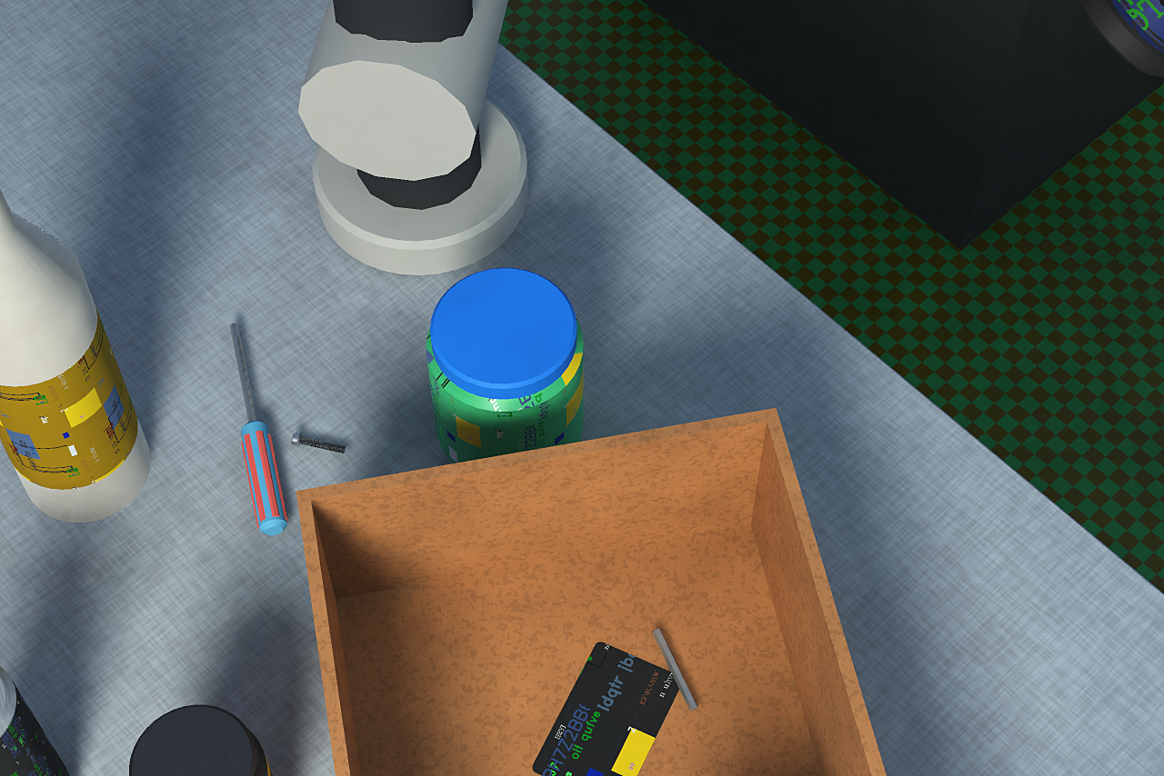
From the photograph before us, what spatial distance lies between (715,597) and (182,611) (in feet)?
1.00

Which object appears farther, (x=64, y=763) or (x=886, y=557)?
(x=886, y=557)

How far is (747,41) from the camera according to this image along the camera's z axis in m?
2.34

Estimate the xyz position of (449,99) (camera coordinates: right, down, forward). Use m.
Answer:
(-0.075, -0.164, 1.093)

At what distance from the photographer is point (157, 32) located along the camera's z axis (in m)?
1.34

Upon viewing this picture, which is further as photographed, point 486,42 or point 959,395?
point 959,395

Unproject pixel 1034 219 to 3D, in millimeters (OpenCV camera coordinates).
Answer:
(538, -201, 2285)

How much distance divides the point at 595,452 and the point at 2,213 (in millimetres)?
325

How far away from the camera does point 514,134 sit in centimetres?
124.8

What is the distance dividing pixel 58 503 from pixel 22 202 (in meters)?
0.25

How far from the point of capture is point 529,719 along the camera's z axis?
1065 millimetres

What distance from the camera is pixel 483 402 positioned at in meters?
1.07

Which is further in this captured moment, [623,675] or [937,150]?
[937,150]

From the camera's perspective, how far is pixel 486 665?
3.551ft

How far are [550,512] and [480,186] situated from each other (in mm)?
256

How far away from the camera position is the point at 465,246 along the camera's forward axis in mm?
1213

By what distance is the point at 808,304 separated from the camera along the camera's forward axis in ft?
4.00
